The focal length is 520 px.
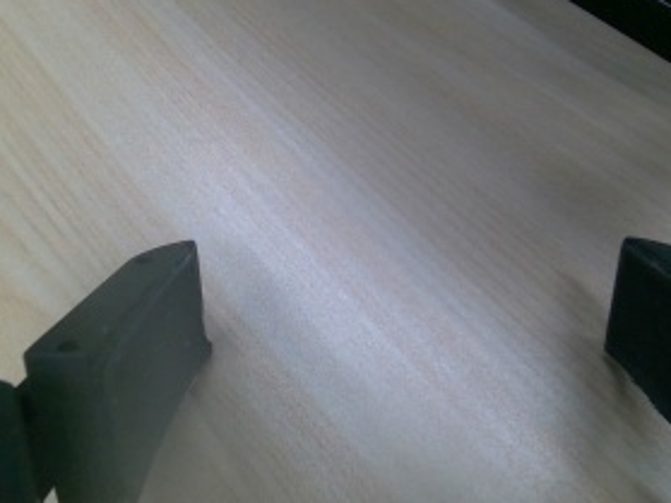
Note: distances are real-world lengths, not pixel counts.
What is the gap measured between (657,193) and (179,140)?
113 mm

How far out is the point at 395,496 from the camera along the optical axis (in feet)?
0.295

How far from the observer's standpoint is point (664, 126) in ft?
0.403

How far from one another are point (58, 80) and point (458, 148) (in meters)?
0.107

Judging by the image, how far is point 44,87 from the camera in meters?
0.140

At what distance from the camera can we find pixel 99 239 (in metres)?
0.117

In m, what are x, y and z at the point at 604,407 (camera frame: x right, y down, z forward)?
(0.050, 0.029, 0.094)

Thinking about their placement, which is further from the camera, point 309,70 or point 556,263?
point 309,70

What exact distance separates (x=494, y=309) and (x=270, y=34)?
97 millimetres

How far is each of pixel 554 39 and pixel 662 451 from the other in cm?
10.5

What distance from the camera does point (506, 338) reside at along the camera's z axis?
102 millimetres

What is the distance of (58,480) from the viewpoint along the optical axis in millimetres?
63

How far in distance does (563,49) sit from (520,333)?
0.083m

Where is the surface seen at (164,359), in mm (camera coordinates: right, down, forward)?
(-25, 16, 77)

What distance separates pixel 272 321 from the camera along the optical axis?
10.6 cm

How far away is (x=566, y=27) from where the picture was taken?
0.460 ft

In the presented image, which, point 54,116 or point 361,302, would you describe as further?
point 54,116

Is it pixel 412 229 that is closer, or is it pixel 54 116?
pixel 412 229

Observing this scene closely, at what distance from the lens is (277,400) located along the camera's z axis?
99mm

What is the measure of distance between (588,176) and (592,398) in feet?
0.167

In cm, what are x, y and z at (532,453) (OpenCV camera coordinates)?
(3.5, 3.6, 9.2)
